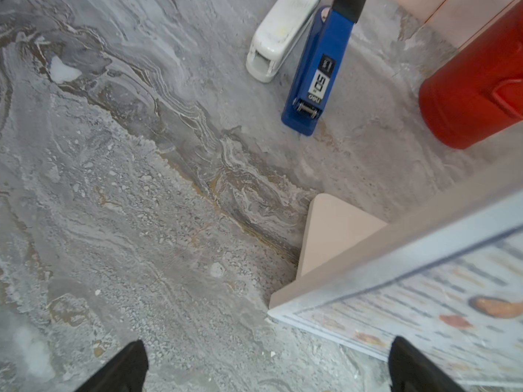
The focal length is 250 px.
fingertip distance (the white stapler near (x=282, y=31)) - 21.3 cm.
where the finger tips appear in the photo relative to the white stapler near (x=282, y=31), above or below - Below.
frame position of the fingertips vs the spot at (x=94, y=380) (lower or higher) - Higher.
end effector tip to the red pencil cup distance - 27.5 cm.
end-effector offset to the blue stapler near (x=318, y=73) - Right by 4.2 cm; up by 8.8 cm; forward by 16.3 cm.
